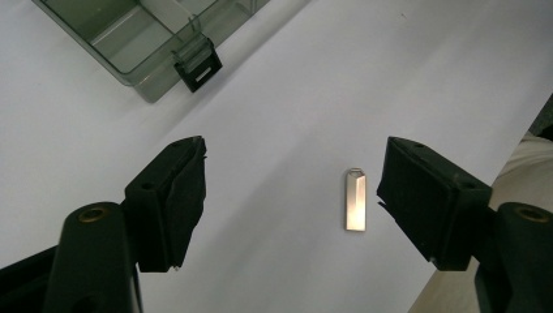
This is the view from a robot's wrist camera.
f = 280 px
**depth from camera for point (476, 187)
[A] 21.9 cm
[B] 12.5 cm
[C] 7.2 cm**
[C]

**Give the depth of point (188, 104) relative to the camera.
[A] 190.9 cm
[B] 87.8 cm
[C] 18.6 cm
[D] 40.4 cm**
[C]

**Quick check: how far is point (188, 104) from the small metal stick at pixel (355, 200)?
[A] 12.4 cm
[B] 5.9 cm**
[A]

